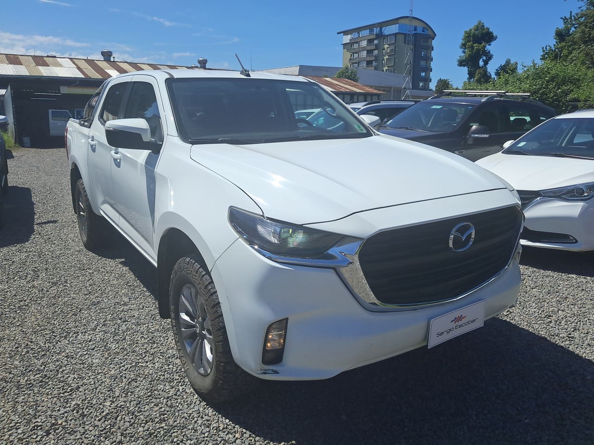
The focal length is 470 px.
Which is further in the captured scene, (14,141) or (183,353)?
(14,141)

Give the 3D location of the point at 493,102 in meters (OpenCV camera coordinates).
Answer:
(3.19, -1.95, 7.64)

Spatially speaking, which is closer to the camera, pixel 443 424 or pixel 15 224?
pixel 443 424

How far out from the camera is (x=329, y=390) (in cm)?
268

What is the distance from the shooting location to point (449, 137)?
706cm

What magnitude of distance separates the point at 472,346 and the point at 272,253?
1.88m

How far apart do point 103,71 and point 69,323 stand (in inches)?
881

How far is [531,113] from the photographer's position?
8148 millimetres

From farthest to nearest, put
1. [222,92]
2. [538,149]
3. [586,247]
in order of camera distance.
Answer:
[538,149], [586,247], [222,92]

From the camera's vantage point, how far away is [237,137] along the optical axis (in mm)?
3047

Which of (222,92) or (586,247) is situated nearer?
(222,92)

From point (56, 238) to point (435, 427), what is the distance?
16.5 feet

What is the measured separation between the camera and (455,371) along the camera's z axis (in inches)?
113

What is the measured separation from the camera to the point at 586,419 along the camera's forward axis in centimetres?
241

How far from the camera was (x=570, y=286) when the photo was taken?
4191 millimetres

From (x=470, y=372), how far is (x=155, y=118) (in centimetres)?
262

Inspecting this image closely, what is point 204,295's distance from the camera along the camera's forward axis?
7.39 ft

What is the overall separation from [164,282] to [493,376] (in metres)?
2.05

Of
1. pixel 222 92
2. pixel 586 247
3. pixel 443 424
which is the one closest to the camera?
pixel 443 424

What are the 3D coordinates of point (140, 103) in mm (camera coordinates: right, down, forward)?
(-1219, -926, 3664)

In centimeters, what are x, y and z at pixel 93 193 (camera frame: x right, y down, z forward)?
(-189, -27, 438)

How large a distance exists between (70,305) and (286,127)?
2.24 m

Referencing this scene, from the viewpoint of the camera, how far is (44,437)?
2.29 meters
